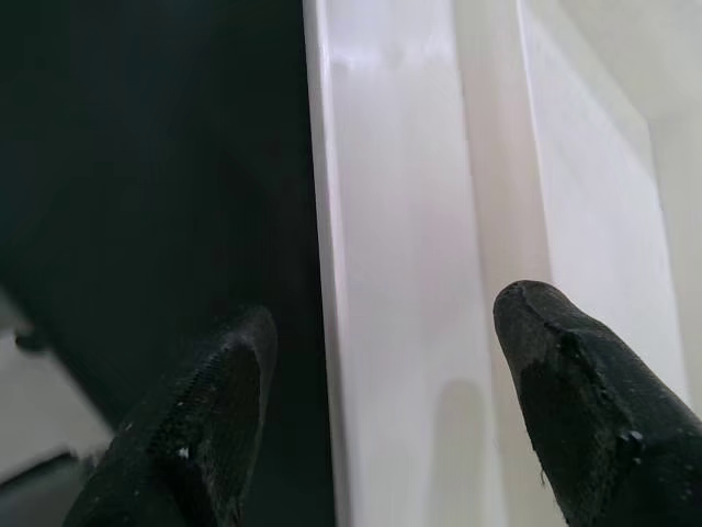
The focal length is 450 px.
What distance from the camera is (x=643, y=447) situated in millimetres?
55

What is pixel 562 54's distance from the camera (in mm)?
221

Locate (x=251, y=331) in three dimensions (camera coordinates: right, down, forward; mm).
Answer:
(-18, 13, 82)

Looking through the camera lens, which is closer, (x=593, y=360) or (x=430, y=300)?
(x=593, y=360)

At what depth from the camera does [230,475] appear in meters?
0.07

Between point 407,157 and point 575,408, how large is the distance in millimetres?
107

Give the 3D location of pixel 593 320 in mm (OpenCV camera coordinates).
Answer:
(36, 9, 65)

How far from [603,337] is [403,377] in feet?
0.24

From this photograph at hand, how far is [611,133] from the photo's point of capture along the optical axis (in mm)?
245

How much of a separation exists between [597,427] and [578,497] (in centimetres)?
1.0

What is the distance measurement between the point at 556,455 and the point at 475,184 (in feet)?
0.38

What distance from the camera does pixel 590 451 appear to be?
0.06 m

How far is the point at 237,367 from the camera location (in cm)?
7.6

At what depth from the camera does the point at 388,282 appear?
138mm

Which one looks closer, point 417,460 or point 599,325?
point 599,325

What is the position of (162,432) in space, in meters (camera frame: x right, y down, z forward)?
(-0.025, 0.023, 0.059)

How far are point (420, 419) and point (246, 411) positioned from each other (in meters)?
0.07

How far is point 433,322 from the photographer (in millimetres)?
143

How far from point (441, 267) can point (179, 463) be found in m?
0.11

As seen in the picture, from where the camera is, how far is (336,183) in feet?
0.37

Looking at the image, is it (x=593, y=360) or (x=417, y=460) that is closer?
(x=593, y=360)
